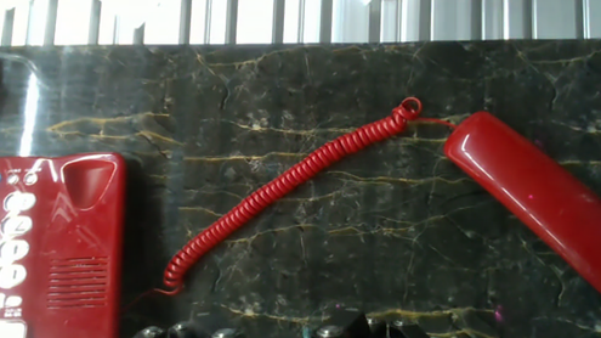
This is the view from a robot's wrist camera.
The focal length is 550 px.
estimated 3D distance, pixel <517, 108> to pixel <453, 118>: 5 centimeters
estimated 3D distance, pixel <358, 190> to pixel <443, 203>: 7 centimeters
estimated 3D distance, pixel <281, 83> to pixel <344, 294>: 18 centimeters
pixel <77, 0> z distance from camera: 48 centimeters
